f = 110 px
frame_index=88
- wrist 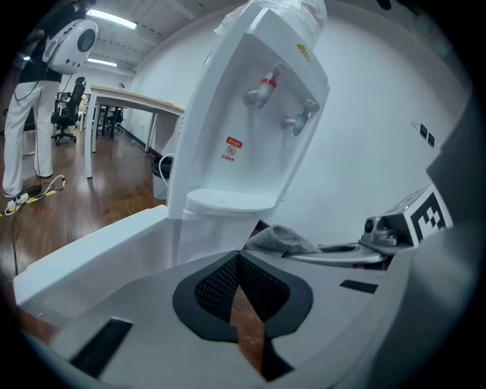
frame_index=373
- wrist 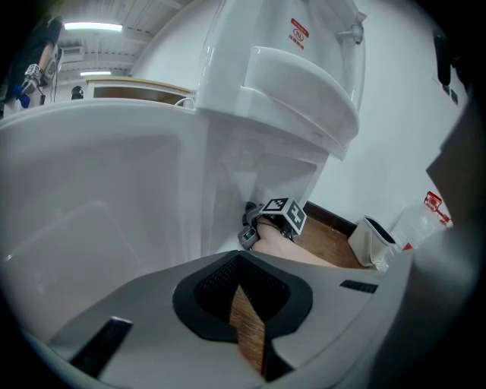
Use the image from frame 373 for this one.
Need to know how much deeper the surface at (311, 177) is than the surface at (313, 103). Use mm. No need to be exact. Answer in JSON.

{"value_mm": 179}

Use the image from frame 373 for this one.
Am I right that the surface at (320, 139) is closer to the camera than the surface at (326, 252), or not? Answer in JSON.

{"value": true}

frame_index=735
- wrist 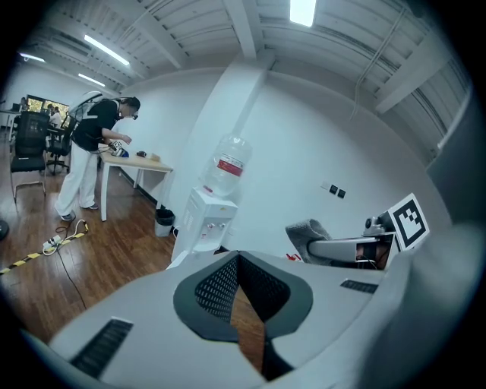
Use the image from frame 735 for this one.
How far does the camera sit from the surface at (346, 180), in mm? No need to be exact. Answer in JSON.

{"value_mm": 1098}

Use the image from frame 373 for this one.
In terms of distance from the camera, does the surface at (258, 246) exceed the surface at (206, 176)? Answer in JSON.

{"value": true}

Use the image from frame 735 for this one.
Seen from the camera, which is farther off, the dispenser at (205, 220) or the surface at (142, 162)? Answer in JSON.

{"value": "surface at (142, 162)"}

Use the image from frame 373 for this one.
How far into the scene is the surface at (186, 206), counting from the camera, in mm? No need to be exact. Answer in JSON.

{"value_mm": 116}

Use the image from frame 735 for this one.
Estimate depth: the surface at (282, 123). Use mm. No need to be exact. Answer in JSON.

{"value_mm": 1256}

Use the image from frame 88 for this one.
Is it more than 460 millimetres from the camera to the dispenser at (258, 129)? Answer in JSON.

{"value": false}

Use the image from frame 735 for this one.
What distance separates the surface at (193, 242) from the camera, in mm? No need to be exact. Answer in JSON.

{"value_mm": 753}

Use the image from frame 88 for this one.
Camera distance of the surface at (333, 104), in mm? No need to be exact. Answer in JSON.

{"value_mm": 521}

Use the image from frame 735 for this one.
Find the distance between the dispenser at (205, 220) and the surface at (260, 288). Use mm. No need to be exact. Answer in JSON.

{"value_mm": 725}

